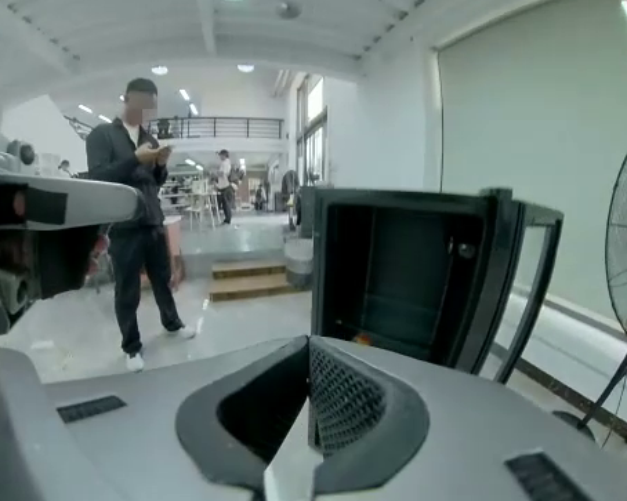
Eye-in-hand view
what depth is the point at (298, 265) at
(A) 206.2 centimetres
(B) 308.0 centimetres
A
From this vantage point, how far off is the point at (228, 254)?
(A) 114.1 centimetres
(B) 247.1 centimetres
B
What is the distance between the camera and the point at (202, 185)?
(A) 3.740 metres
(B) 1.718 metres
A
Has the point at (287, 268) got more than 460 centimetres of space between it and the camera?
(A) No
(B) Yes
A
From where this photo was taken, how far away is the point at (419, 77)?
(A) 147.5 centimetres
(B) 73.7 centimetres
A
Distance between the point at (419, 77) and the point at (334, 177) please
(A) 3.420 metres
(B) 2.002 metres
B
